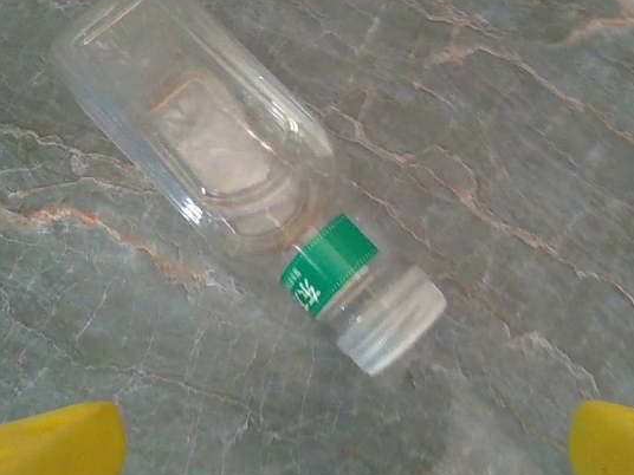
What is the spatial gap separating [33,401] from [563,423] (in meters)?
0.219

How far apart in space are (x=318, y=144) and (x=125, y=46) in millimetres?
75

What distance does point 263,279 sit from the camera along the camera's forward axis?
0.659 feet

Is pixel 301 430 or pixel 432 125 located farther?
pixel 432 125

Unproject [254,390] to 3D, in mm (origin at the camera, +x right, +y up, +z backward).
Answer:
(-25, -63, -191)

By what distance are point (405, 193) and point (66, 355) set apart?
16.0cm

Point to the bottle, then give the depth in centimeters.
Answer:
(233, 183), 16.6 centimeters

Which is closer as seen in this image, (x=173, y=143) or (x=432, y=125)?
(x=173, y=143)

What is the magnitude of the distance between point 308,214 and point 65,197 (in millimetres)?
123

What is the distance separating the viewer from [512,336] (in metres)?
0.190

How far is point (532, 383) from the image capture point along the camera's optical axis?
0.185 meters

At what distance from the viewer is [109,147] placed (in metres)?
0.218

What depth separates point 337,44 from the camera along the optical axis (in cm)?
22.5

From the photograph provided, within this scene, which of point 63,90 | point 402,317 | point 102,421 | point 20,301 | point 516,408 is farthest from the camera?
point 63,90

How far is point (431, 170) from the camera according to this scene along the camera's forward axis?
208 millimetres

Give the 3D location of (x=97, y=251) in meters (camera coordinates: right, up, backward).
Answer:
(-0.096, -0.006, -0.207)

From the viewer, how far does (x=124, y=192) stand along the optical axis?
21.3 centimetres

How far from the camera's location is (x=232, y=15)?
231mm
